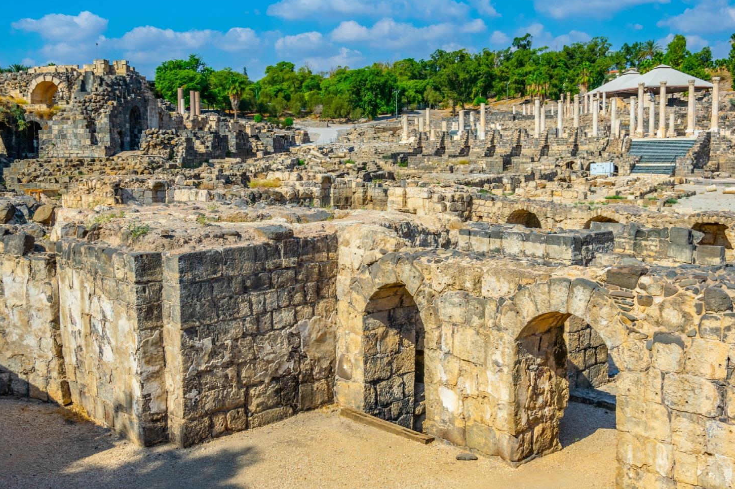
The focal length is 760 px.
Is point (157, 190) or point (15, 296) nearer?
point (15, 296)

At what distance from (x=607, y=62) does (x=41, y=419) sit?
7824cm

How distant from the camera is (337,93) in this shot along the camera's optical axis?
3034 inches

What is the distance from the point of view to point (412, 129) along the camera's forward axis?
190 feet

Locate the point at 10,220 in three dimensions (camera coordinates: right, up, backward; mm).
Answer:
(-5726, 386, -12180)

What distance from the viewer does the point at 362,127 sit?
64.6 meters

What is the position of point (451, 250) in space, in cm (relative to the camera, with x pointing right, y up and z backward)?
(99, -7, -891)

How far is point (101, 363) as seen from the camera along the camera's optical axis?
9004 millimetres

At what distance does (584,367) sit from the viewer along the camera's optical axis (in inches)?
439

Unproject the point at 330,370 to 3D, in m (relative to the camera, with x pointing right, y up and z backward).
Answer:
(-0.48, -1.62, -9.76)

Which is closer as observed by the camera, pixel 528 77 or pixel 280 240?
pixel 280 240

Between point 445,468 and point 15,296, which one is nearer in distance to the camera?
point 445,468

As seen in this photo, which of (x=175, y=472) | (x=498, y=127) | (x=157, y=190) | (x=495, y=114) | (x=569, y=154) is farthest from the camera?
(x=495, y=114)

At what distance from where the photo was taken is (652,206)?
2080cm

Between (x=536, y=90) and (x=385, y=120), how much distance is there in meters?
16.2

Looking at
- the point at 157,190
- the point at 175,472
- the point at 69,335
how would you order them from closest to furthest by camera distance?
the point at 175,472
the point at 69,335
the point at 157,190

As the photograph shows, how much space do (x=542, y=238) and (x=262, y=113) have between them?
62.8 meters

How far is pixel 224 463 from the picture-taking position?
8.00 m

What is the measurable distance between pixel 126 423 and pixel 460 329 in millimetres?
3945

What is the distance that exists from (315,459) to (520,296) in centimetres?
282

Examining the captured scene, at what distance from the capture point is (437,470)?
25.9ft

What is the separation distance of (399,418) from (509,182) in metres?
18.2

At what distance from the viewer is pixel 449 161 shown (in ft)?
127
